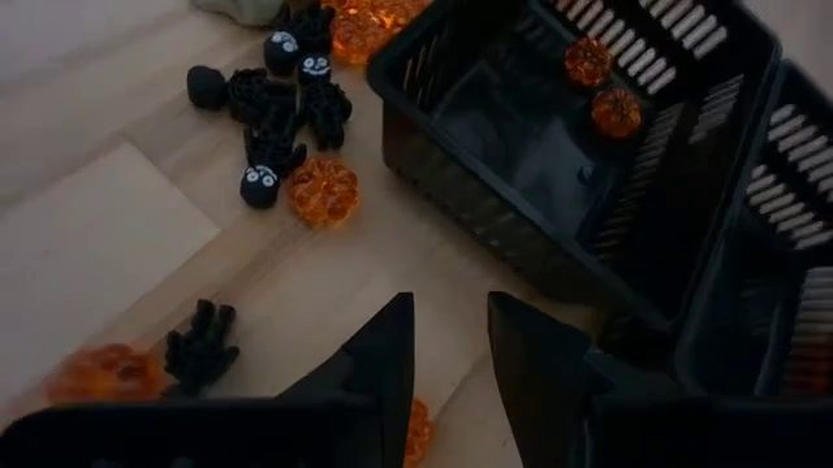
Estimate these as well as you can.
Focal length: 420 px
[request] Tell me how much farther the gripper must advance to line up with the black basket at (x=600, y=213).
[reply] approximately 8.0 centimeters
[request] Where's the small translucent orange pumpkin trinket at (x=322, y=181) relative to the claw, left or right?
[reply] left
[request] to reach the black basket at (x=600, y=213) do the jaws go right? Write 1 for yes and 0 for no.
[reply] 1
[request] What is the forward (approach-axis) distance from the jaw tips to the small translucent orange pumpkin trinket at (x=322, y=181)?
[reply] approximately 4.4 centimeters
